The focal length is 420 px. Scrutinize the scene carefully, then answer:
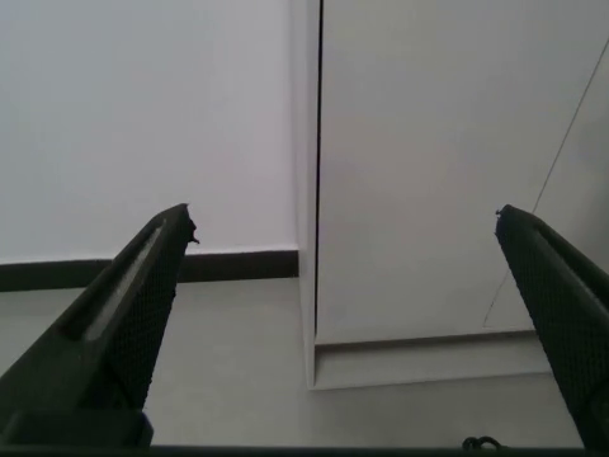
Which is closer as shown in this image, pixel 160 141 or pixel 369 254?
pixel 369 254

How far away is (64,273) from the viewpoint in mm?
648

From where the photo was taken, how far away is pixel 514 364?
60.4 cm

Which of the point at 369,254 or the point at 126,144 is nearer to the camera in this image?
the point at 369,254

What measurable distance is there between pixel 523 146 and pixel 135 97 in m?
0.438

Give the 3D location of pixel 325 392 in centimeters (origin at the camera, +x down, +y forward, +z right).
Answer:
(22.7, 56.5, 2.7)

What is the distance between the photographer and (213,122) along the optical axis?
536mm

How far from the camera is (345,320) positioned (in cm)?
46.4

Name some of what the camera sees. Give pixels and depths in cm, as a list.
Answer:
- grey floor (226, 368): 58.5 cm

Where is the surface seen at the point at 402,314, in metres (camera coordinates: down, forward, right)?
(0.098, 0.469, 0.111)

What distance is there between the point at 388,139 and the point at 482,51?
8.9 cm

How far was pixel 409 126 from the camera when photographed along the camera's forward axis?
0.321 meters

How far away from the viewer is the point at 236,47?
0.487 meters

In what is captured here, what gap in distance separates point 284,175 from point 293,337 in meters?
0.242

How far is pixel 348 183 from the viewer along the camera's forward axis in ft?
1.138

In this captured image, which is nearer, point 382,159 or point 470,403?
point 382,159

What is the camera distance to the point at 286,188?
603mm

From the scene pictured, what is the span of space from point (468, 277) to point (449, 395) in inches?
8.74
